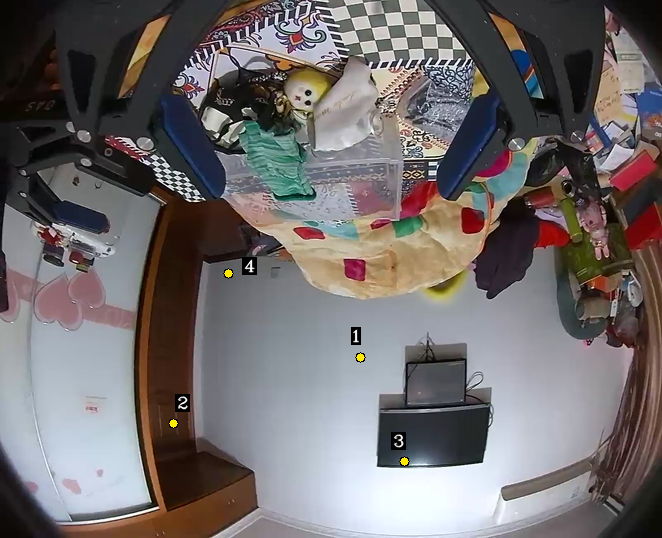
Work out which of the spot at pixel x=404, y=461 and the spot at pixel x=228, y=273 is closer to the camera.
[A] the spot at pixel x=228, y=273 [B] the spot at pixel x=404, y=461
B
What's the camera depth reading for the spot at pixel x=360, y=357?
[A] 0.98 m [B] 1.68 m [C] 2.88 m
B
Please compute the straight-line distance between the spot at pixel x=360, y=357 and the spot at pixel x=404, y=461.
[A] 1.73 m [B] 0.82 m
B
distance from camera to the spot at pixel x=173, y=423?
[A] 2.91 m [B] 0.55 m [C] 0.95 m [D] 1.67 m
D
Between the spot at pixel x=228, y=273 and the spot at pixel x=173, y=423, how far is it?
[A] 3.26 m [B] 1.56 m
B
